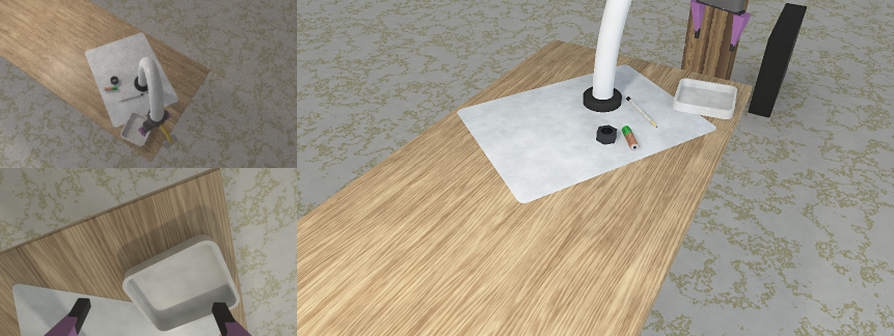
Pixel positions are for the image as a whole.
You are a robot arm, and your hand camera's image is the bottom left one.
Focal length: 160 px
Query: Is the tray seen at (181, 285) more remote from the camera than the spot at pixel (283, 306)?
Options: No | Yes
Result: No
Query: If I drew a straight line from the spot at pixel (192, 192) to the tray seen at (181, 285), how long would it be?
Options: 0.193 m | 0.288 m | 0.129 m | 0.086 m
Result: 0.129 m
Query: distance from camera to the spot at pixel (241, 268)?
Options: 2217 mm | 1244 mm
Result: 1244 mm
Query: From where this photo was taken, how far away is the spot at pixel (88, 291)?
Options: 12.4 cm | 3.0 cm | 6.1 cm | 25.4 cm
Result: 25.4 cm
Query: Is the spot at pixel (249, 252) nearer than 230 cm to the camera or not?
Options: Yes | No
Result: Yes
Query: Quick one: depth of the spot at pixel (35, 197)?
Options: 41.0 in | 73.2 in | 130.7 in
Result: 41.0 in
